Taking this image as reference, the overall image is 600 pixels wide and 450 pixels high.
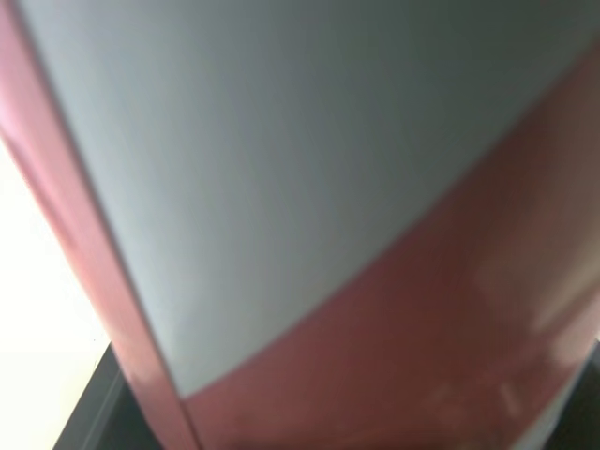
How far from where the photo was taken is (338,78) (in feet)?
0.126

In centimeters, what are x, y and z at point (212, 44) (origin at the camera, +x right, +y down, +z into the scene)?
(-0.9, -1.9, 3.8)

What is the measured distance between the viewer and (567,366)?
65mm

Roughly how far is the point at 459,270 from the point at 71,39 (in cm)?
5.0

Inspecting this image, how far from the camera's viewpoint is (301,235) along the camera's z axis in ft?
0.152

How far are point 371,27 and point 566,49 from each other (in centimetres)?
1.9

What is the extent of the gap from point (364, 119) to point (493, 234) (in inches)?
0.86

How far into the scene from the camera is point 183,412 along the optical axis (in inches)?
2.27

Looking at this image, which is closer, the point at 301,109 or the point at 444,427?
the point at 301,109

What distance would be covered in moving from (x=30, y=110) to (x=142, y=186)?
0.046ft

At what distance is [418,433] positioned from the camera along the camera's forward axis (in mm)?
60

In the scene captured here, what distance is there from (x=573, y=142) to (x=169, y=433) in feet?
0.233

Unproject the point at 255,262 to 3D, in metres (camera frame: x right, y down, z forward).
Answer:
(-0.006, 0.005, 0.048)

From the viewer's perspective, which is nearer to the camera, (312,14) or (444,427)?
(312,14)

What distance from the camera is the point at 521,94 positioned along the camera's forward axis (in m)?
0.038

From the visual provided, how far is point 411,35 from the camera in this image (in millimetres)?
35

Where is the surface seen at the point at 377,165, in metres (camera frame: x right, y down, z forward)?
(0.009, -0.007, 0.042)

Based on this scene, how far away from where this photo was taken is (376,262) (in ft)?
0.153

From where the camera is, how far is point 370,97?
39mm
